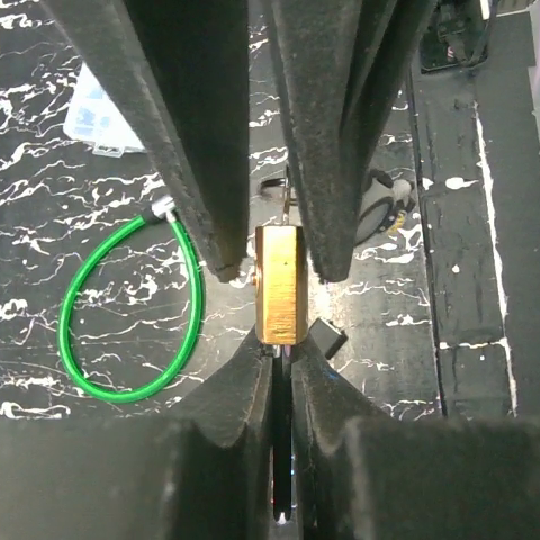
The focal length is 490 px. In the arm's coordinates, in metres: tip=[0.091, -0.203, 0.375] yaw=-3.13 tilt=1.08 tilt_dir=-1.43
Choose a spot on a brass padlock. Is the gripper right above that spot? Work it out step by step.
Brass padlock: pixel (282, 287)
Spot straight below the gripper: (374, 356)
Gap right in the image ≈ 0.011 m (measured in the arm's xy plane; from this camera angle, the point appears left of the landing spot)
Gap up in the image ≈ 0.008 m
Image right, in the arm's axes = (cos(yaw), sin(yaw)) = (cos(-3.13), sin(-3.13)) = (-1.000, -0.012)
Image up, in the arm's axes = (-sin(yaw), cos(yaw)) = (0.012, -1.000)
Move = gap right × image right + gap up × image up = 0.011 × (-1.000, -0.012) + 0.008 × (0.012, -1.000) = (-0.011, -0.008) m
Goal = tip + move = (0.091, -0.203) + (-0.011, -0.008) = (0.080, -0.211) m
Distance to move = √((-0.011)² + (-0.008)²) = 0.014 m
Lined up (within 0.02 m)? 0.014 < 0.02, so yes
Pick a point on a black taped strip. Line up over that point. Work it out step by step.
Black taped strip: pixel (474, 224)
Spot straight below the gripper: (374, 356)
Gap right in the image ≈ 0.106 m
Gap up in the image ≈ 0.132 m
Image right, in the arm's axes = (cos(yaw), sin(yaw)) = (cos(-3.13), sin(-3.13)) = (-1.000, -0.012)
Image up, in the arm's axes = (-sin(yaw), cos(yaw)) = (0.012, -1.000)
Move = gap right × image right + gap up × image up = 0.106 × (-1.000, -0.012) + 0.132 × (0.012, -1.000) = (-0.104, -0.133) m
Goal = tip + move = (0.091, -0.203) + (-0.104, -0.133) = (-0.013, -0.336) m
Distance to move = √((-0.104)² + (-0.133)²) = 0.169 m
Lined up before the move (within 0.02 m)? 0.169 ≥ 0.02, so no
